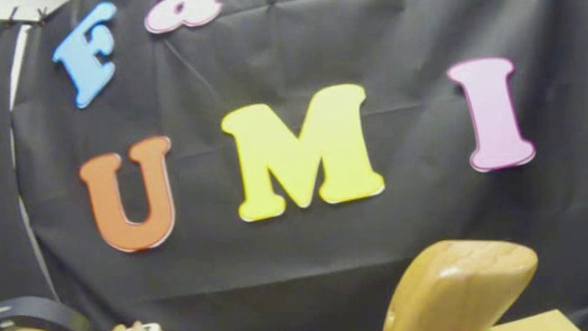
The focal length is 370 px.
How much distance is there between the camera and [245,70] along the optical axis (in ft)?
3.009

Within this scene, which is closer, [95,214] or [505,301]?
[505,301]

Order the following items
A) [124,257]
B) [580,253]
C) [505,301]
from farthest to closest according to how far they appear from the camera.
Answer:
[124,257] > [580,253] > [505,301]

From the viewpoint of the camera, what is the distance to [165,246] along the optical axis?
0.913m

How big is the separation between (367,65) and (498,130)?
374 mm

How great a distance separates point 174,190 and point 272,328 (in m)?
0.480

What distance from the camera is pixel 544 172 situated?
2.413 feet

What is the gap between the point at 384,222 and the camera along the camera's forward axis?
81.9 centimetres

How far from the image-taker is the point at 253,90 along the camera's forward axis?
3.000ft

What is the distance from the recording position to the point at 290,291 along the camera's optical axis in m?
0.847

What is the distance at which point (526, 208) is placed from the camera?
2.439 feet

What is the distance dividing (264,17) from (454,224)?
790 millimetres

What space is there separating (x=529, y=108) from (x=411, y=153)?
0.336 metres

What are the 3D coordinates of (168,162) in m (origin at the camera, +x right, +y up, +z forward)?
(-0.340, 0.021, 0.927)

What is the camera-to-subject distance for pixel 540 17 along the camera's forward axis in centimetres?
73.5

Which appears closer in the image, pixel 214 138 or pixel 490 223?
pixel 490 223

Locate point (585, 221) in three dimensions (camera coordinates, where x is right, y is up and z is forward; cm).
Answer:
(74.3, -14.2, 69.4)
